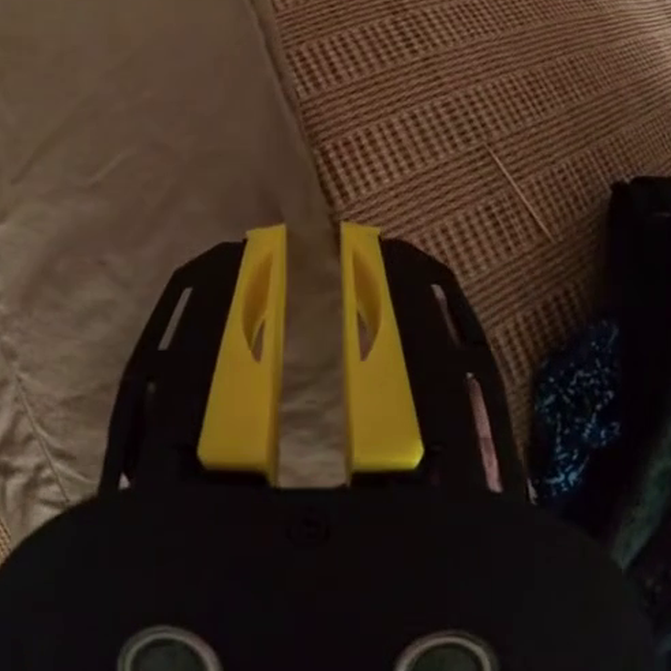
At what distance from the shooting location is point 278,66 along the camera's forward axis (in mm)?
195

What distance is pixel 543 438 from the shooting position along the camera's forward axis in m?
0.223

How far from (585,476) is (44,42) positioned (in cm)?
46.5

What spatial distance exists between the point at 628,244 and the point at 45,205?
1.191 feet

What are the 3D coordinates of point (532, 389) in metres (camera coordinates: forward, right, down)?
(0.232, 0.123, 0.039)

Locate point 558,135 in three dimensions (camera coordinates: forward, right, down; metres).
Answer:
(0.220, 0.159, -0.129)

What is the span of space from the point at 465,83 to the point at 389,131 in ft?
0.227

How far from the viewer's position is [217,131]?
19.5 centimetres

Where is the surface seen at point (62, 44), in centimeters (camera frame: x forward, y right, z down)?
(17.3, -19.3, -18.6)

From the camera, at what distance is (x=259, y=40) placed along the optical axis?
0.626ft

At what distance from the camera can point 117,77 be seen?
18.2cm

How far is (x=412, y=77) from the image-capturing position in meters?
0.206

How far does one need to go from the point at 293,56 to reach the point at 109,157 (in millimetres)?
130

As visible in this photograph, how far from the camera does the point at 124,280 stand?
20.0 centimetres

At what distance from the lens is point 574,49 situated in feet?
0.708

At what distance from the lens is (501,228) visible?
0.220m

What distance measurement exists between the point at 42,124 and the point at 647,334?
0.390m

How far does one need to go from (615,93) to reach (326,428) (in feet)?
1.082
